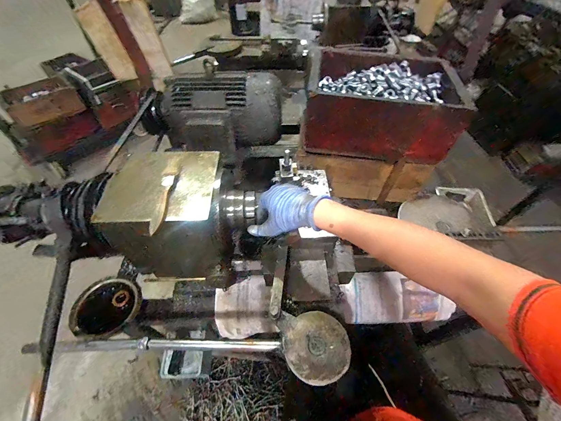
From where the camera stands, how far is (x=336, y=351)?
38.8 centimetres

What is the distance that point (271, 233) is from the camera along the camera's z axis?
0.407 m

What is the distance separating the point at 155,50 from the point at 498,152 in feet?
3.295

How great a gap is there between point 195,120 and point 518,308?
640 mm

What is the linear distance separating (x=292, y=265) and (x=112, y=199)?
1.069ft

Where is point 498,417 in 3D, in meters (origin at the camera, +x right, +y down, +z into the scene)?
(0.502, 0.476, 0.587)

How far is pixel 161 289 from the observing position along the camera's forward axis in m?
0.606

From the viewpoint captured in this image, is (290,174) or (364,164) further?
(364,164)

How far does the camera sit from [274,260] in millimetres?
470

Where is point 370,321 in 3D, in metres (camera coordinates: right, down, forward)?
(0.206, 0.253, 0.581)

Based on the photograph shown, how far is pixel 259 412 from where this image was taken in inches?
37.62

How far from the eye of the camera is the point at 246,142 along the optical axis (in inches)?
27.37

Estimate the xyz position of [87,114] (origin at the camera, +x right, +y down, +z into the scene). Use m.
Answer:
(-1.352, -0.671, 1.795)

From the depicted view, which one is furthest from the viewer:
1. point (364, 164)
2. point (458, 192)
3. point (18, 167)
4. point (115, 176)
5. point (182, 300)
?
point (18, 167)

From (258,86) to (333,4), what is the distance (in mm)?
772

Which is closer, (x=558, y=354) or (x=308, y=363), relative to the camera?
(x=558, y=354)

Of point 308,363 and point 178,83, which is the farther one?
point 178,83

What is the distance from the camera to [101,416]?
40.96 inches

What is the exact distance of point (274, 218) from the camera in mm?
399

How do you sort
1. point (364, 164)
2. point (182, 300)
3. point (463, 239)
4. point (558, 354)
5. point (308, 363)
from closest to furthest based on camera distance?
point (558, 354)
point (308, 363)
point (463, 239)
point (182, 300)
point (364, 164)

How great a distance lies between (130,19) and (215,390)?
129.1 centimetres

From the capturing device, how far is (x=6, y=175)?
5.146 ft

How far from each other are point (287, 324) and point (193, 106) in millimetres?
538
